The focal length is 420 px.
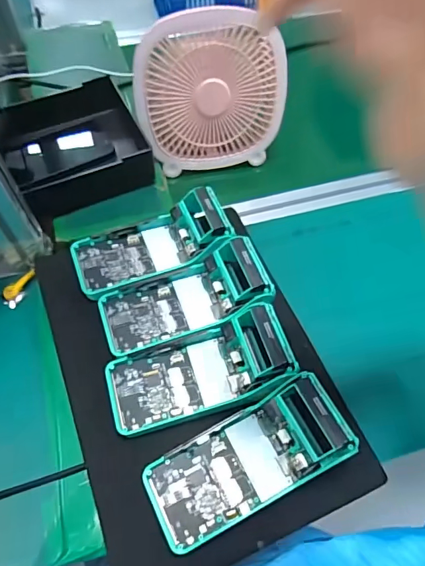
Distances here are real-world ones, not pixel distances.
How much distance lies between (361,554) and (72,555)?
25.0 cm

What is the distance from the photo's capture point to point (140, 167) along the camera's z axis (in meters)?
0.523

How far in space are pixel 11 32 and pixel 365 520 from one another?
41.12 inches

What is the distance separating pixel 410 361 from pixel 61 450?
36.4cm

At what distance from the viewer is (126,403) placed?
15.59 inches

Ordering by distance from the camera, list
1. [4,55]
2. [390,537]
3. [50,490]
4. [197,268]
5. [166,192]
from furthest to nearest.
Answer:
[4,55] → [166,192] → [197,268] → [50,490] → [390,537]

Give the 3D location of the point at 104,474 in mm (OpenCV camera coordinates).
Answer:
(-95, 169, 370)

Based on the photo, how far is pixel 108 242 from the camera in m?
0.487

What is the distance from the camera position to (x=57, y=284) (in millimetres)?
457

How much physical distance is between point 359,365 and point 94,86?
49.7 centimetres

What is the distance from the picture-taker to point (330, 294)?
50.9 cm

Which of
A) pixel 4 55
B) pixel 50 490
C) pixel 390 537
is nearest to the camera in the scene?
pixel 390 537

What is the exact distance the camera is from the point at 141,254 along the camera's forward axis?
0.484 m

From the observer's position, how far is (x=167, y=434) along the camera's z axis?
15.19 inches

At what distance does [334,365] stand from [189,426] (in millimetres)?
201

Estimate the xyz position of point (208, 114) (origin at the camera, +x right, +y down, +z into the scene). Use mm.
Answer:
(-5, -214, 533)

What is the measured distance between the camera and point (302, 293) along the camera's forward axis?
52.3 cm

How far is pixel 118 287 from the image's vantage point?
45.7 centimetres

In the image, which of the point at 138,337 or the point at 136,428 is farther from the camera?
the point at 138,337

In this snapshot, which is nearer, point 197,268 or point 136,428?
point 136,428

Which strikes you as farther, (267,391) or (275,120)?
(275,120)

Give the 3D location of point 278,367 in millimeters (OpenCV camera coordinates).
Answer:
(61, 79, 389)

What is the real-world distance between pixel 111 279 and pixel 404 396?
1.113 feet
